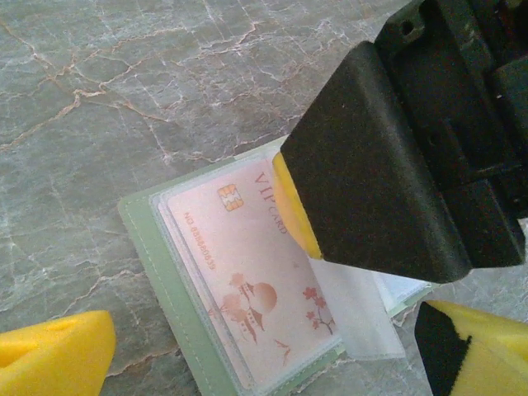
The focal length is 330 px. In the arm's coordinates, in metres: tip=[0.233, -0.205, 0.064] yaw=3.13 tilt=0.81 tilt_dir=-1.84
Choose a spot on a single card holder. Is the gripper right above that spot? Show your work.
Single card holder: pixel (157, 272)
Going straight down, the gripper lands at: (237, 315)
Gap right in the image ≈ -0.034 m
Gap up in the image ≈ 0.018 m
Image right, in the arm's axes = (cos(yaw), sin(yaw)) = (cos(3.13), sin(3.13)) = (-1.000, 0.012)
Image up, in the arm's axes = (-sin(yaw), cos(yaw)) = (-0.012, -1.000)
Move = gap right * image right + gap up * image up = -0.034 * (-1.000, 0.012) + 0.018 * (-0.012, -1.000) = (0.034, -0.018) m
New position = tip + move = (0.233, -0.205) + (0.034, -0.018) = (0.267, -0.223) m
Distance to move = sqrt(0.034^2 + (-0.018)^2) = 0.038 m
Lined up (within 0.02 m)? 0.038 >= 0.02, so no
